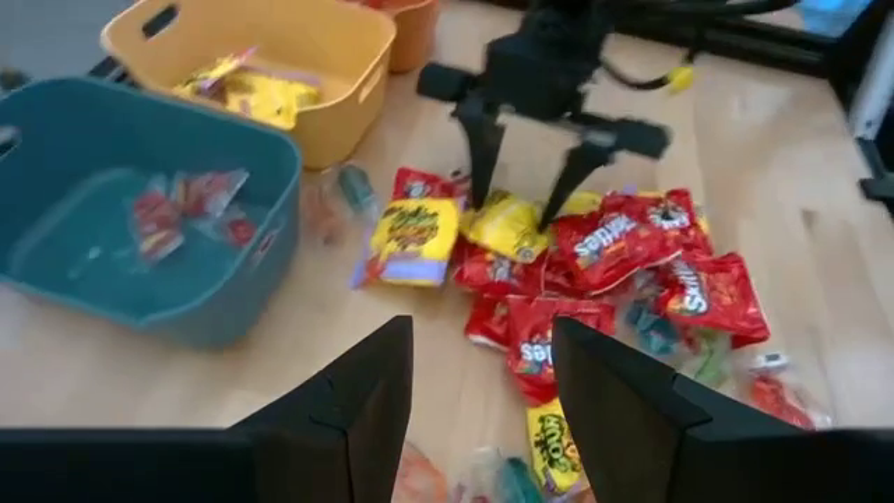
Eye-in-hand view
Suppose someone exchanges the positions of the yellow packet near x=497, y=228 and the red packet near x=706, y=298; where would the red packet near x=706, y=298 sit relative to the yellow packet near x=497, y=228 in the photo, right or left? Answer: left
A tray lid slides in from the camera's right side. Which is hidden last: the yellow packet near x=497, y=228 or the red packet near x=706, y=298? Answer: the yellow packet
